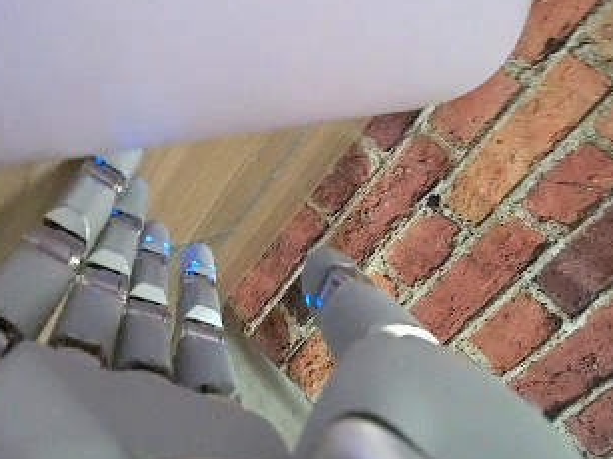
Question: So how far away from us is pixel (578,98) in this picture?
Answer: about 58.9 cm

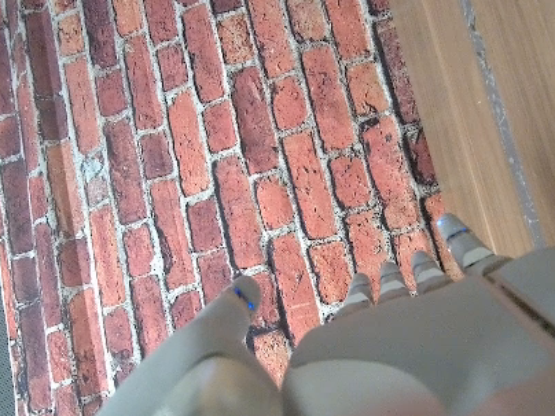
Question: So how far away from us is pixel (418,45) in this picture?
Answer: about 39.5 cm

